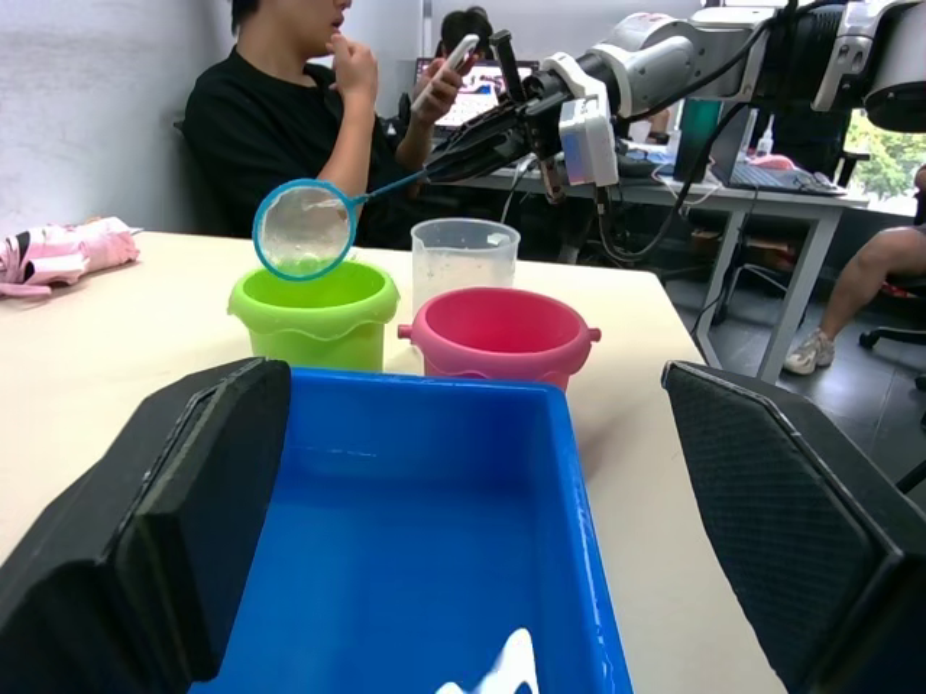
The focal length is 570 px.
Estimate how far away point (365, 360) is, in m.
0.40
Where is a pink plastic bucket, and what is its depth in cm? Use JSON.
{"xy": [481, 331], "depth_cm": 43.1}
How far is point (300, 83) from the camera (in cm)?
100.3
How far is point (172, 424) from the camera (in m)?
0.07
